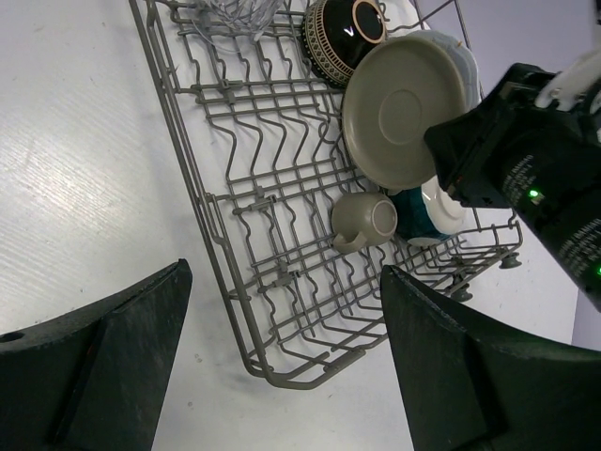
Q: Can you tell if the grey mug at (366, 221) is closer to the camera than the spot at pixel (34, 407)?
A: No
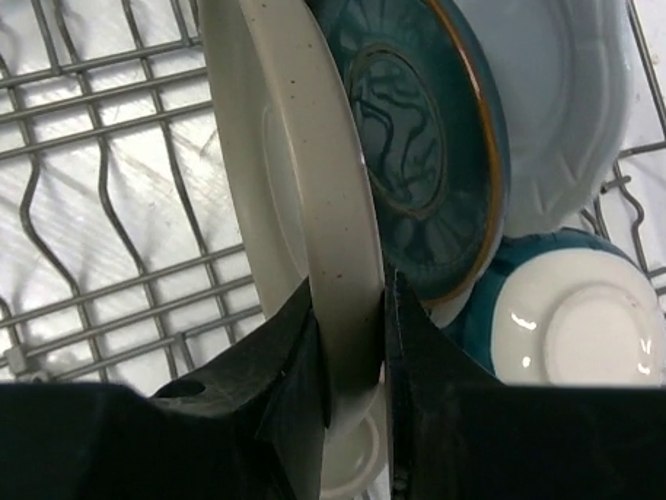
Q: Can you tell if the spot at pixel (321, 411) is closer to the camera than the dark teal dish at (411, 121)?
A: Yes
